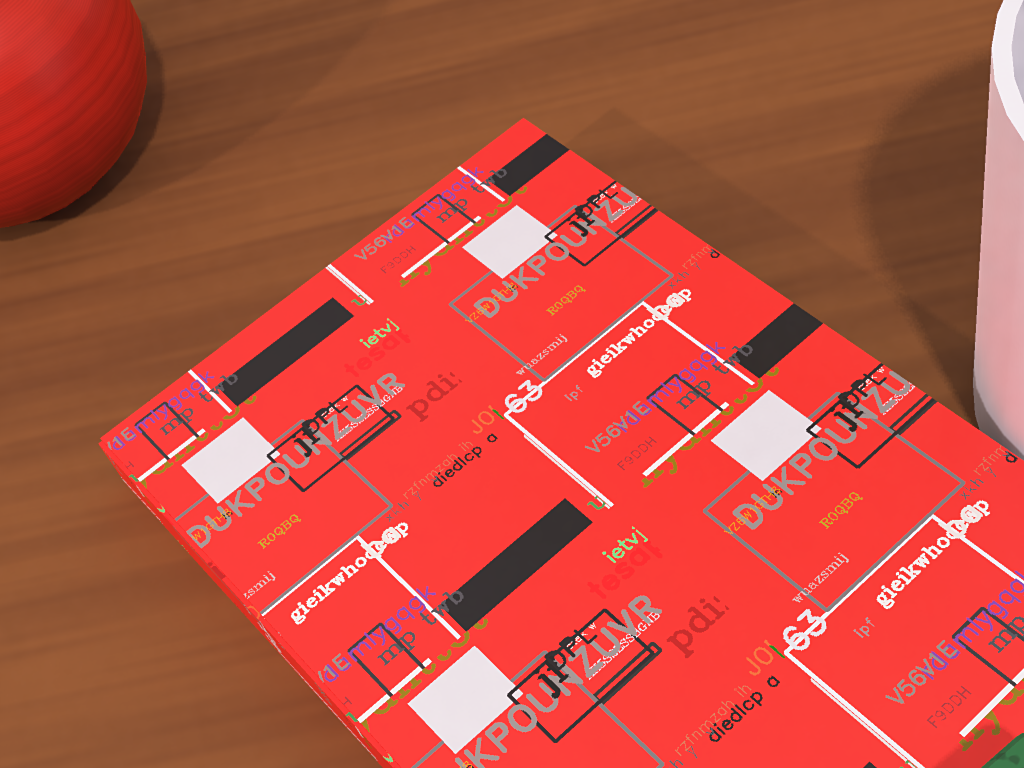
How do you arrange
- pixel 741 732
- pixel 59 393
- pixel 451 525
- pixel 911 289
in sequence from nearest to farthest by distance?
pixel 741 732 < pixel 451 525 < pixel 911 289 < pixel 59 393

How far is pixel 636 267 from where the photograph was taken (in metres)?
0.35

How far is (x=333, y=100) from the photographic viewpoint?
1.391 feet

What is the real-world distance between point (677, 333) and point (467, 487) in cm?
5.4

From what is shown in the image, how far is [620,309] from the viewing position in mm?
343

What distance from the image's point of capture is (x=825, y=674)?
0.29m

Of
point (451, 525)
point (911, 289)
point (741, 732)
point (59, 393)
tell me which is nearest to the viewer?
point (741, 732)

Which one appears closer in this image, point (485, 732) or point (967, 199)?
point (485, 732)

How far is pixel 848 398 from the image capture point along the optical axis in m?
0.32

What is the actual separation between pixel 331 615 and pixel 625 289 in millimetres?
93

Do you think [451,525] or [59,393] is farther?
[59,393]

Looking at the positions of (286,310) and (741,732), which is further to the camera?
(286,310)

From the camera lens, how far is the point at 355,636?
308mm

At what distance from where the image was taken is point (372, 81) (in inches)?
16.75

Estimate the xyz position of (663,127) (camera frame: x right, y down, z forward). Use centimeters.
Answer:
(3.6, -6.2, 39.6)

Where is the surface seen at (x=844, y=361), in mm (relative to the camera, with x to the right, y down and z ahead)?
(66, -4, 325)

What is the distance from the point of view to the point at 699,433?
1.053 ft

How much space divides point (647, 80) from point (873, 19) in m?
0.06

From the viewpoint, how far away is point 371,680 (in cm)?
30.2

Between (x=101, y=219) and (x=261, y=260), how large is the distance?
0.160ft

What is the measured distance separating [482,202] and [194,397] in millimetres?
77

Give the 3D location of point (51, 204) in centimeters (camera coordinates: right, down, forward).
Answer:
(-11.1, -4.3, 39.5)
